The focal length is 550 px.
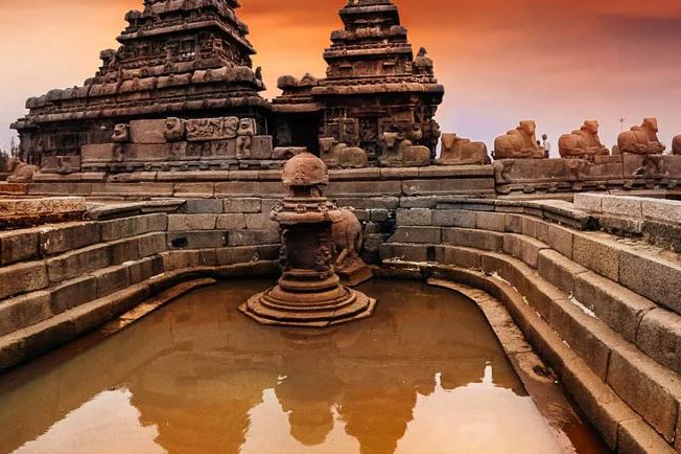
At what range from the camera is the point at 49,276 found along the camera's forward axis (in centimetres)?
561

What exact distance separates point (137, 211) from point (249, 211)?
1742 mm

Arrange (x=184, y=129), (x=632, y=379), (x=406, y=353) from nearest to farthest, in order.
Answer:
1. (x=632, y=379)
2. (x=406, y=353)
3. (x=184, y=129)

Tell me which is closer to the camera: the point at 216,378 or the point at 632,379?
the point at 632,379

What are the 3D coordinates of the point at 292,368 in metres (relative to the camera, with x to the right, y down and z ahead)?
(-0.43, 1.25, 4.92)

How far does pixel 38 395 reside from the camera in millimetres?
4212

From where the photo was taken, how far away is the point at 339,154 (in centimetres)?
1092

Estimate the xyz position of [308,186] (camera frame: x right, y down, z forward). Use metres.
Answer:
(-0.40, -0.50, 6.72)

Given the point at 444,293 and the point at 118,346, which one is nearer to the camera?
the point at 118,346

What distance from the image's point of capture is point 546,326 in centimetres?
522

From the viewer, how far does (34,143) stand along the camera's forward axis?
18653mm

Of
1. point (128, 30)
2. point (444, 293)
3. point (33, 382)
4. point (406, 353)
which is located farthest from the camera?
point (128, 30)

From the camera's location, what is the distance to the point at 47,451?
3.44 m

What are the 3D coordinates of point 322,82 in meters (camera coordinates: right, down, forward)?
(-0.62, -4.60, 17.34)

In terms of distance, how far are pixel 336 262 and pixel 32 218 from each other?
3.87 metres

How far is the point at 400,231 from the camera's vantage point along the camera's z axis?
30.4 ft

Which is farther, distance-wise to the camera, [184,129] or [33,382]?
[184,129]

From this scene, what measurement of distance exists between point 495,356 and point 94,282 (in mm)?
4367

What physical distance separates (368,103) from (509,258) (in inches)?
413

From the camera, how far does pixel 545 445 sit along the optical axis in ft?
11.9

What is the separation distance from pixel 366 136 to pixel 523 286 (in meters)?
11.2

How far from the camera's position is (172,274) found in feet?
25.3

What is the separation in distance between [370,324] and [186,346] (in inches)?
79.3
